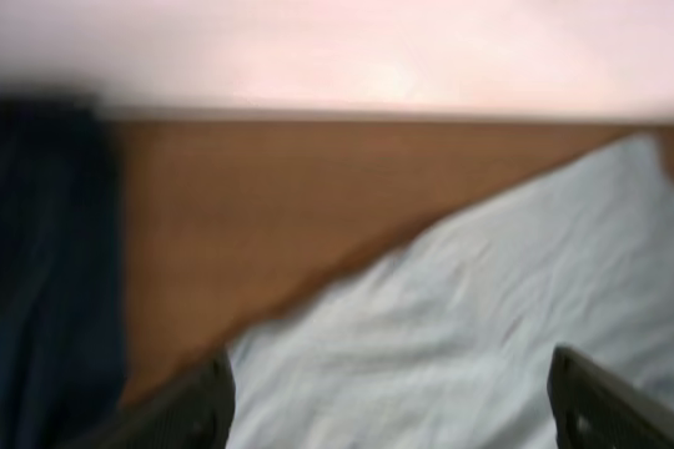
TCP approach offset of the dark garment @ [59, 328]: 7.5 cm
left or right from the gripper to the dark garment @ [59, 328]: left
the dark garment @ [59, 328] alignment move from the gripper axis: left 15.5 cm, down 5.3 cm
